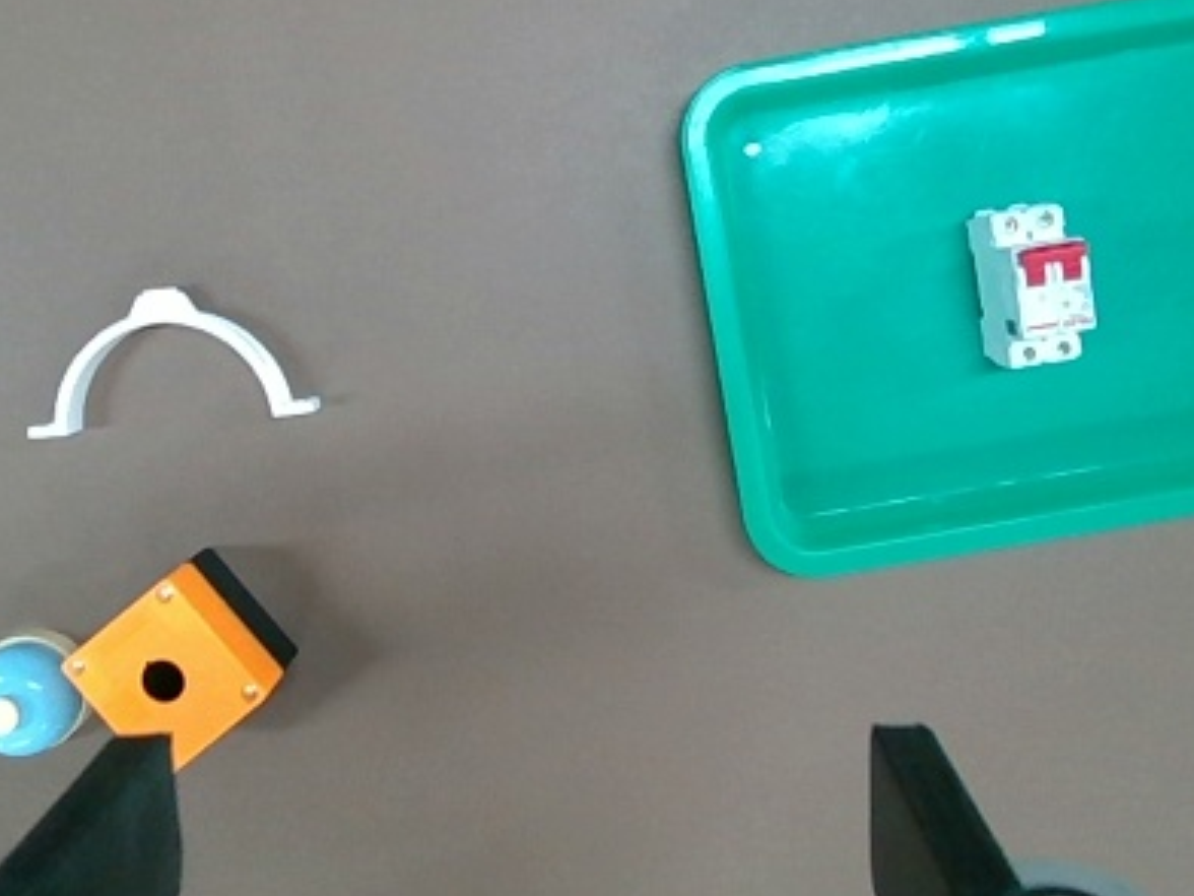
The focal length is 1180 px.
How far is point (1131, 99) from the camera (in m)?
0.610
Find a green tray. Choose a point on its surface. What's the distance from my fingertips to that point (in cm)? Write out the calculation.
Where the fingertips would meet: at (523, 751), depth ≈ 16.4 cm
Green tray: at (1180, 117), depth ≈ 61.0 cm
Ahead = object depth − fingertip depth = 61.0 − 16.4 = 44.6 cm
Right of the fingertips ≈ 31.2 cm
Down from the fingertips ≈ -16.6 cm
Straight-line distance = √(ahead² + right² + down²) = √(44.6² + 31.2² + (-16.6)²) = 56.9 cm
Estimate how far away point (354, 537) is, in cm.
63.4
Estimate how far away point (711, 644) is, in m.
0.636
